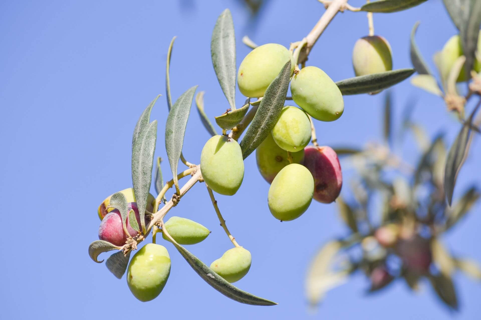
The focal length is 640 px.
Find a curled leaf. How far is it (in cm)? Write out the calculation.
Location: (267, 112)
Opposite edges: (244, 158), (289, 60)
Span in the image = √((289 − 244)² + (158 − 60)²) = 108 px
Actual span ≈ 3.9 cm
Distance from the camera = focal length × actual span ÷ span in the image = 640 × 3.9 ÷ 108 = 23.1 cm
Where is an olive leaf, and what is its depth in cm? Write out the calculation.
Location: (218, 279)
Opposite edges: (164, 234), (274, 305)
Span in the image = √((274 − 164)² + (305 − 234)²) = 131 px
Actual span ≈ 4.8 cm
Distance from the camera = focal length × actual span ÷ span in the image = 640 × 4.8 ÷ 131 = 23.5 cm
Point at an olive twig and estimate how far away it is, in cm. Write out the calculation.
Location: (221, 217)
Opposite edges: (206, 183), (235, 246)
Span in the image = √((235 − 206)² + (246 − 183)²) = 69 px
Actual span ≈ 2.7 cm
Distance from the camera = focal length × actual span ÷ span in the image = 640 × 2.7 ÷ 69 = 25.0 cm
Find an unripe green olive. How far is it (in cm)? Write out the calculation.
Location: (222, 164)
Opposite edges: (218, 135), (227, 195)
Span in the image = √((227 − 218)² + (195 − 135)²) = 61 px
Actual span ≈ 2.1 cm
Distance from the camera = focal length × actual span ÷ span in the image = 640 × 2.1 ÷ 61 = 22.0 cm
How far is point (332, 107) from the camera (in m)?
0.236
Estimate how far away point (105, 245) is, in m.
0.232
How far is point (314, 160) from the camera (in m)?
0.275
